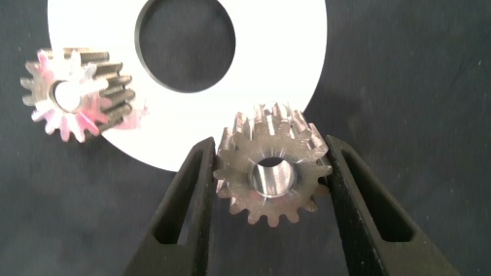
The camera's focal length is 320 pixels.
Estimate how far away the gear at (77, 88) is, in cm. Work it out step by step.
Actual size ≈ 3.5 cm
Opposite edges: (69, 49), (86, 130)
Apparent size = sqrt((86 - 69)^2 + (130 - 49)^2) = 83 px
Depth = focal length * actual size / apparent size = 320 * 3.5 / 83 = 13.5 cm
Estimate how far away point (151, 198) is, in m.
0.194
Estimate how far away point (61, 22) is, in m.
0.153
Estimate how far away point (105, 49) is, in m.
0.158
